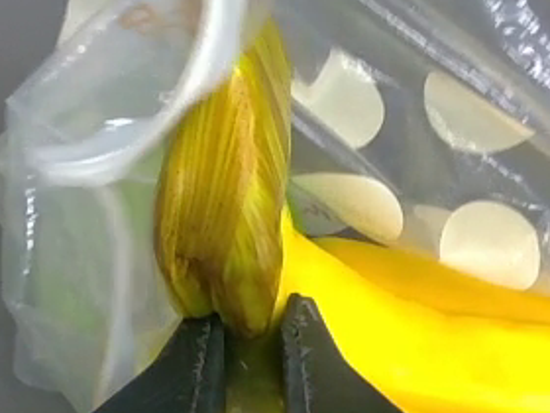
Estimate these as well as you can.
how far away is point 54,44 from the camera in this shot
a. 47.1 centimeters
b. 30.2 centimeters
b. 30.2 centimeters
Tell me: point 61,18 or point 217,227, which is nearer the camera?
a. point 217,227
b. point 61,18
a. point 217,227
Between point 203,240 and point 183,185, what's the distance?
0.9 centimeters
